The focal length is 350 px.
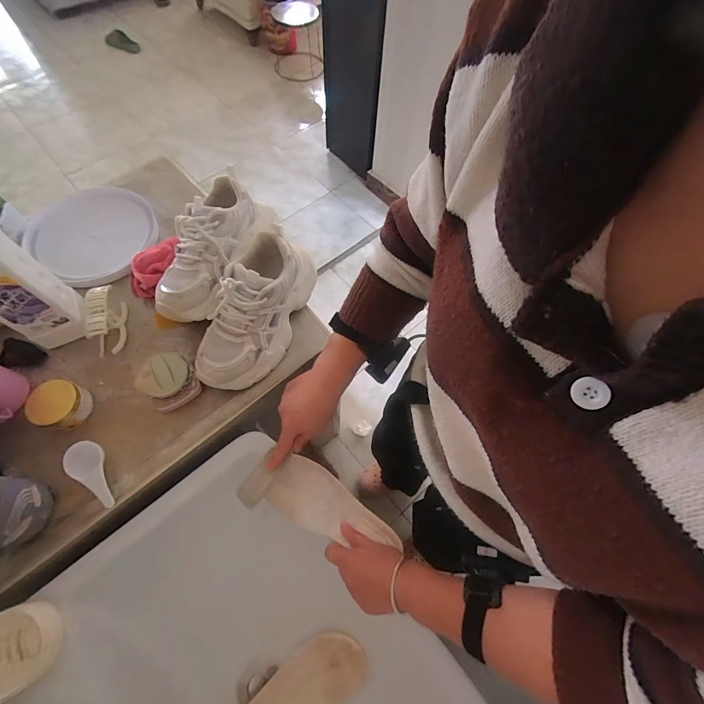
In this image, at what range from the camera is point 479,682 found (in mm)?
455

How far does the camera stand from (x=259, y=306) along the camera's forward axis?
0.511m

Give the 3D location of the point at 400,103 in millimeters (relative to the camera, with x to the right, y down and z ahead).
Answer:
(193, -981, 1381)

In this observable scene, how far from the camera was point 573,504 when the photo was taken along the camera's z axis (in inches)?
7.43

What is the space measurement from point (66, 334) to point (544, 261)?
0.668 m

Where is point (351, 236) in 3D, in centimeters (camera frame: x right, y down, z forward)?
(-0.4, -56.8, 171.4)

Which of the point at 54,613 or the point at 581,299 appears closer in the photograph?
the point at 581,299

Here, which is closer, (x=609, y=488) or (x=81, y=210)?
(x=609, y=488)

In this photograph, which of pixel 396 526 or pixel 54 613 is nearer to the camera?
pixel 54 613

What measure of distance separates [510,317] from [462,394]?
0.227 ft

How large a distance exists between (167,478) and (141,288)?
31.4 centimetres

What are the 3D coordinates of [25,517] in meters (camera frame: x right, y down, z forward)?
(-0.398, 0.202, 0.426)

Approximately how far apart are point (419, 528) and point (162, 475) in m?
0.785

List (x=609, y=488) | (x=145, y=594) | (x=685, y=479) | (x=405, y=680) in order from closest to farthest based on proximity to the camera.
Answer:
(x=685, y=479)
(x=609, y=488)
(x=145, y=594)
(x=405, y=680)

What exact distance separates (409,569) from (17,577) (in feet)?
1.578

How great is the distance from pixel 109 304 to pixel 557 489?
67.6 centimetres

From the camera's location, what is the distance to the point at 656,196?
0.158 m

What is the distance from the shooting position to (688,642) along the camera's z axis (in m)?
0.160

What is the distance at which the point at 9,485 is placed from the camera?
0.433m

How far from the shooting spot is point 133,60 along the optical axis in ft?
6.640

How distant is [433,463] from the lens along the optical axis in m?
0.393

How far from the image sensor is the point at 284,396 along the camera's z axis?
50.1 cm

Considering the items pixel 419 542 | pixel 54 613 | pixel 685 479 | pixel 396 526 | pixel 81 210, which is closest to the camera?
pixel 685 479
